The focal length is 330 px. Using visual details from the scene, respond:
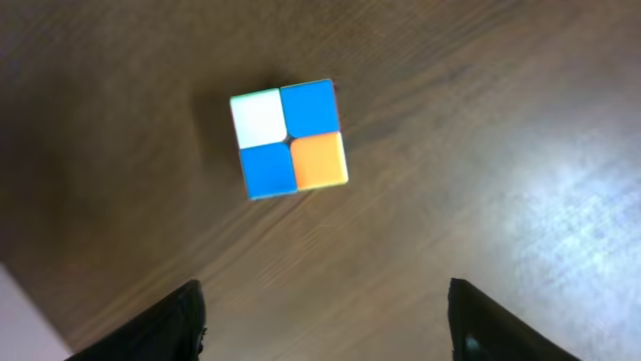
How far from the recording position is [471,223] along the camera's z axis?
0.206 metres

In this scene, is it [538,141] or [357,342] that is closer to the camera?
[538,141]

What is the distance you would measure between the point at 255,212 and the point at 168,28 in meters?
0.128

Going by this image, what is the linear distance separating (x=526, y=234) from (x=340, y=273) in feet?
0.397

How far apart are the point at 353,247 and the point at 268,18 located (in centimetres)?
15.3

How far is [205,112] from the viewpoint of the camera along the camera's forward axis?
8.18 inches

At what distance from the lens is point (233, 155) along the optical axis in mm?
210

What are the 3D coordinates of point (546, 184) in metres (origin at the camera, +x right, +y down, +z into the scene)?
(0.142, 0.003, 0.200)

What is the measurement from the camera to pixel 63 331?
0.764ft

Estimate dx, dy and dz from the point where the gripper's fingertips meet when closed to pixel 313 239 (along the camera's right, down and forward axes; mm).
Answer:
(-2, 4, 118)

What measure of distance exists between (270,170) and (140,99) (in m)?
0.115

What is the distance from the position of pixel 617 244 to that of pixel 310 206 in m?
0.194

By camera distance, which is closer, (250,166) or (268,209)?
(250,166)

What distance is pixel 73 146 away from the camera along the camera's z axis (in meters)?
0.216

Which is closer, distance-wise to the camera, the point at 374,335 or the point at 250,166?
the point at 250,166

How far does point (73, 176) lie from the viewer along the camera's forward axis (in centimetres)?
21.9

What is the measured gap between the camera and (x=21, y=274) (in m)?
0.230

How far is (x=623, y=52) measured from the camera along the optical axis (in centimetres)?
18.8

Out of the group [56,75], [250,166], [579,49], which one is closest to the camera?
[250,166]

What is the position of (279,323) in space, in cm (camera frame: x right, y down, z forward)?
(-2.6, 9.9, 22.2)

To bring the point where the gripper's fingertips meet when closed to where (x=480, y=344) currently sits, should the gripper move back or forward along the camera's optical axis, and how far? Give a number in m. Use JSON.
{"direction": "back", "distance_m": 0.019}

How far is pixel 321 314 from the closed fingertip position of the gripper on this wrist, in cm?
13.7

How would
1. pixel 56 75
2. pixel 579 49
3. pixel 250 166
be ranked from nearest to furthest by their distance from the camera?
pixel 250 166, pixel 579 49, pixel 56 75

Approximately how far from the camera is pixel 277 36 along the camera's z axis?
0.199 m

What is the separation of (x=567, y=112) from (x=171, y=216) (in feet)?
0.846

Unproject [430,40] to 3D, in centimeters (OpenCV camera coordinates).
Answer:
(6.8, -8.3, 19.4)

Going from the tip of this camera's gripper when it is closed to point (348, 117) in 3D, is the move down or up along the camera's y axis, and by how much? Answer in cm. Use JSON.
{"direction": "up", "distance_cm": 7.3}
